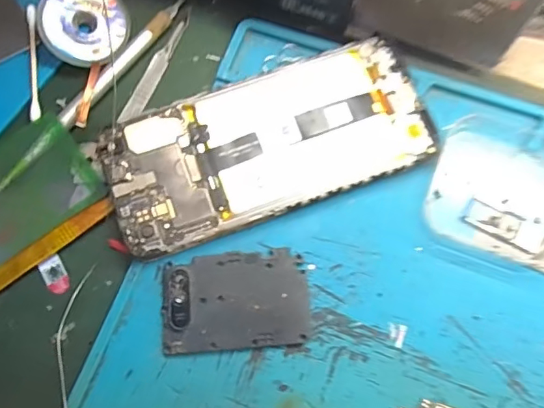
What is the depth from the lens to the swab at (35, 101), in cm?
27.6
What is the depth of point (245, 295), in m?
0.237
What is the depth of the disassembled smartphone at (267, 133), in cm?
25.9
